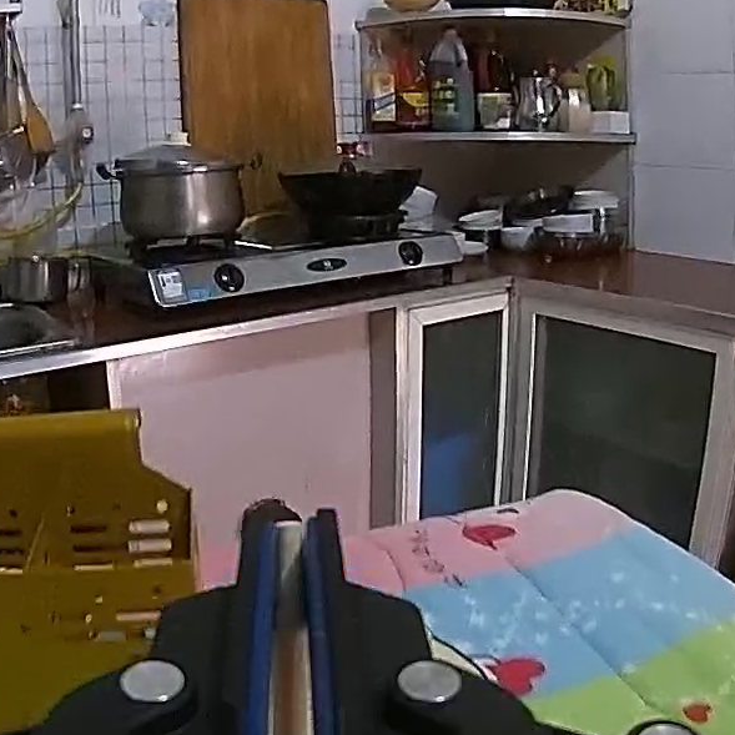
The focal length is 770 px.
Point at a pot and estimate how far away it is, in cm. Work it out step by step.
Location: (181, 196)
Edges: (120, 193), (238, 181)
Size in pixels = sqrt((238 - 120)^2 + (193 - 181)^2) = 119 px
Actual size ≈ 22.4 cm
Depth = focal length * actual size / size in pixels = 770 * 22.4 / 119 = 144.9 cm
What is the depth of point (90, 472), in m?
0.35
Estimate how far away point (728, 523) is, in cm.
126.8
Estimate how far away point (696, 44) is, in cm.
166.5
